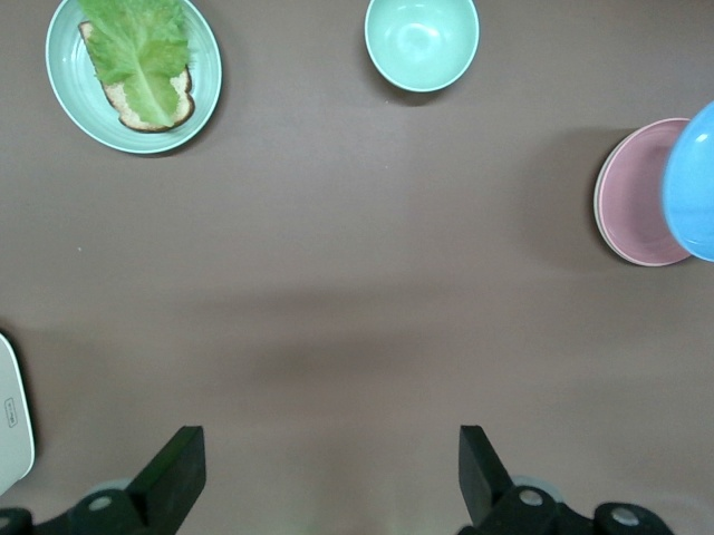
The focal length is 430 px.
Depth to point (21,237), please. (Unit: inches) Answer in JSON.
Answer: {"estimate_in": 22.0}
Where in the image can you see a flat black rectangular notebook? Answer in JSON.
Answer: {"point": null}
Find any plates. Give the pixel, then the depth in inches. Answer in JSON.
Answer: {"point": [636, 193], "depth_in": 23.5}
